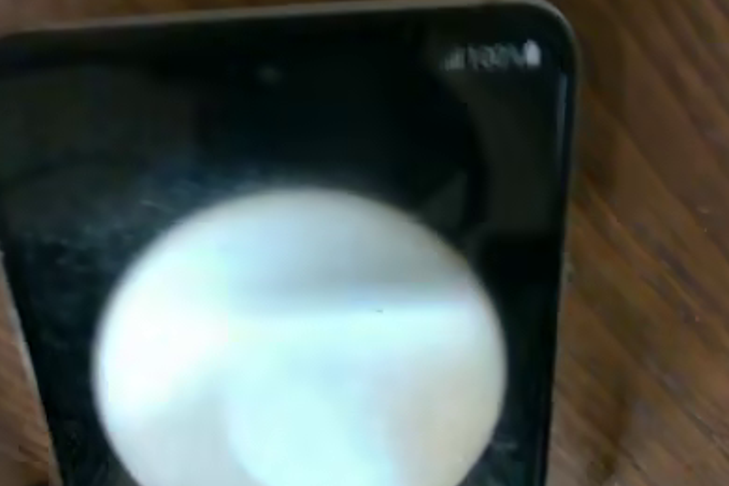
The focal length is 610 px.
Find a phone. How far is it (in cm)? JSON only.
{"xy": [391, 101], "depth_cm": 7.3}
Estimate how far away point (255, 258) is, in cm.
7.7
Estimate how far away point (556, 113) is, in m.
0.076
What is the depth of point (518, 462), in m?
0.093
